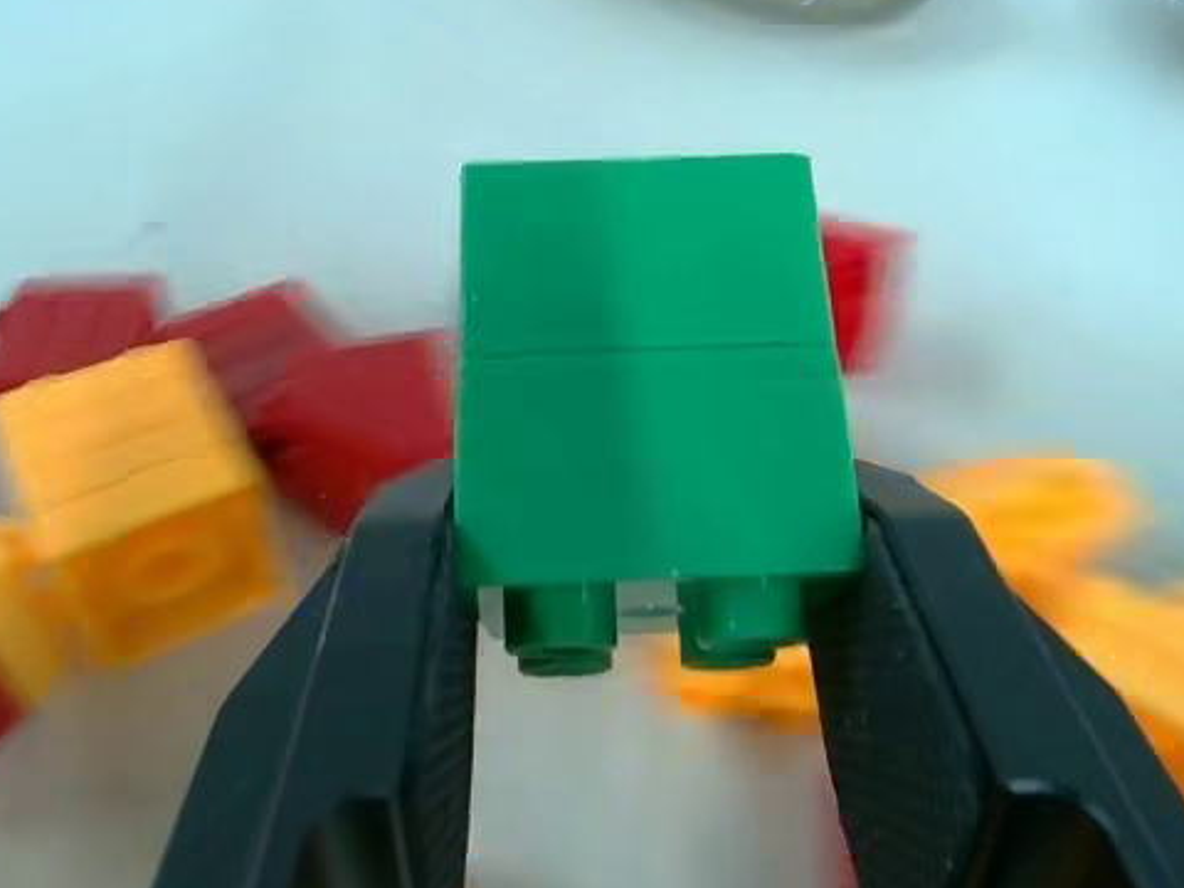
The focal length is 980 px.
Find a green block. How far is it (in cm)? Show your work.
Location: (647, 373)
Endpoints: (457, 422), (844, 404)
Size in the image = √((844 - 457)² + (422 - 404)²) = 387 px
True size ≈ 3.3 cm
Depth = focal length × true size / size in the image = 980 × 3.3 / 387 = 8.4 cm
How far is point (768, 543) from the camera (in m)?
0.08
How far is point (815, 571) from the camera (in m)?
0.08
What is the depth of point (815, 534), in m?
0.08
